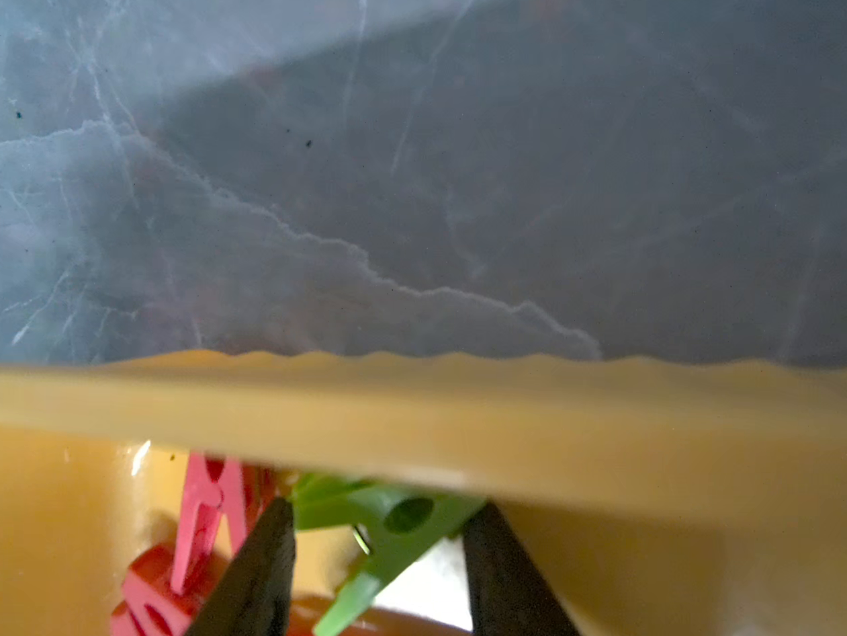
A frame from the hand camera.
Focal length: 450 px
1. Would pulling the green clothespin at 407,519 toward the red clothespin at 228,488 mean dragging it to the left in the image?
yes
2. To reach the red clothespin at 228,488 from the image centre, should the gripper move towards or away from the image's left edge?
towards
